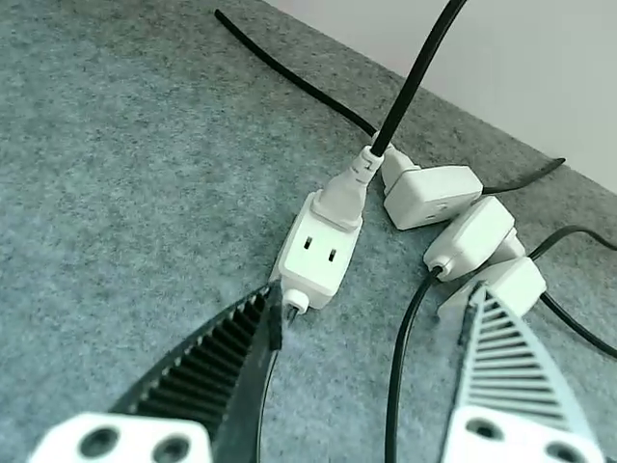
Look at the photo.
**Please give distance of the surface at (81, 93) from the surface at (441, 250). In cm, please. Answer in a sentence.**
My estimate is 19.5 centimetres.

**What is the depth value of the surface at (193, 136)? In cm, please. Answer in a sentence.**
It's roughly 22.7 centimetres from the lens.

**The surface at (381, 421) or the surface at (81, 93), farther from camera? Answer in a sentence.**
That would be the surface at (81, 93).

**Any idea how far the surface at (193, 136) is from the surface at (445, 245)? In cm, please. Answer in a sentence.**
The distance is about 14.0 centimetres.

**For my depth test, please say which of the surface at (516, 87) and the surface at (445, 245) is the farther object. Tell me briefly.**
The surface at (516, 87).

